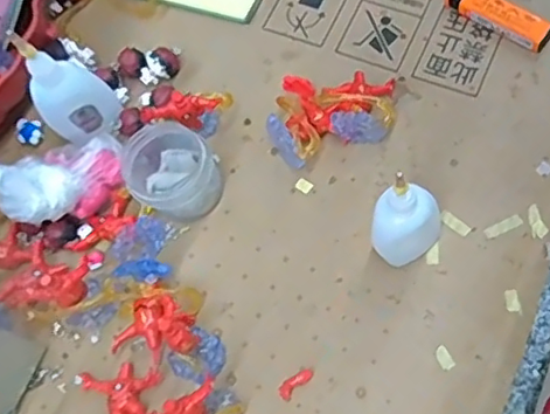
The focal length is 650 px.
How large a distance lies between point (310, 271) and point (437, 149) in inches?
4.75

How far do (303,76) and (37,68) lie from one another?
16.9 cm

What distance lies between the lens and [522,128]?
0.427m

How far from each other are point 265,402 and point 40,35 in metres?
0.312

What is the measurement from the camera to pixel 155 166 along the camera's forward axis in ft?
1.551

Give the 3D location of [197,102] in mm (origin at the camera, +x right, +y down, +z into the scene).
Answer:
(-48, -69, 455)

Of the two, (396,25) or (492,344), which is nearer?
(492,344)

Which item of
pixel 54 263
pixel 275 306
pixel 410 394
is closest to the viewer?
pixel 410 394

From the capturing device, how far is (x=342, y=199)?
0.440m

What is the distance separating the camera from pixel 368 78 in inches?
18.56

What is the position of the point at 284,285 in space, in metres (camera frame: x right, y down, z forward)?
(0.008, 0.051, 0.427)

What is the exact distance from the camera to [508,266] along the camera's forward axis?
0.395 metres

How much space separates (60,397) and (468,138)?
1.019 feet

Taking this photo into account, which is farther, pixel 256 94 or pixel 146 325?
pixel 256 94

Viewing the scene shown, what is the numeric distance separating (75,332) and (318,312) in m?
0.157

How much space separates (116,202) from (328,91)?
0.161 metres

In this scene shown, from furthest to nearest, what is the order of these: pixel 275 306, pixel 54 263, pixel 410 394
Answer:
pixel 54 263
pixel 275 306
pixel 410 394

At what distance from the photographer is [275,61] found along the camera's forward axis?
497mm

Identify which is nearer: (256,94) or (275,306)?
(275,306)

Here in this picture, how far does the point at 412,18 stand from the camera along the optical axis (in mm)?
484

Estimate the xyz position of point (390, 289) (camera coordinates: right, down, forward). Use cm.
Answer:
(7.4, 5.2, 40.7)

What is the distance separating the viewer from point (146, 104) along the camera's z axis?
499mm

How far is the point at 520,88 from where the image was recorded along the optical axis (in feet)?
1.444
